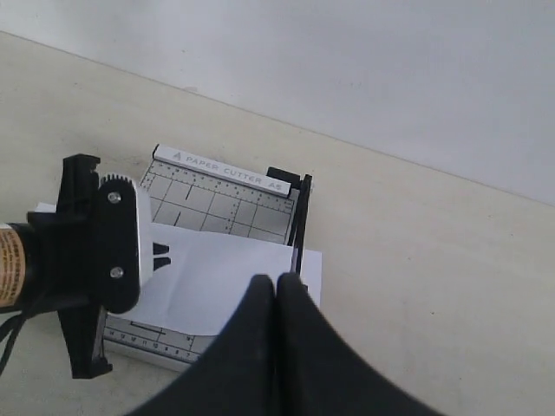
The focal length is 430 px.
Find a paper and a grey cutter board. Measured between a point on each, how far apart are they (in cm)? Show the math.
Paper: pixel (192, 296), depth ≈ 41.7 cm
Grey cutter board: pixel (192, 199), depth ≈ 48.0 cm
Difference across the image ≈ 9.3 cm
Depth difference = 48.0 − 41.7 = 6.3 cm
Straight-line distance = √(difference across the image² + depth difference²) = √(9.3² + 6.3²) = 11.2 cm
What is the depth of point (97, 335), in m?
0.288
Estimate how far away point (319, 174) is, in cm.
58.4
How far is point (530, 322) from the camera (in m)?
0.513
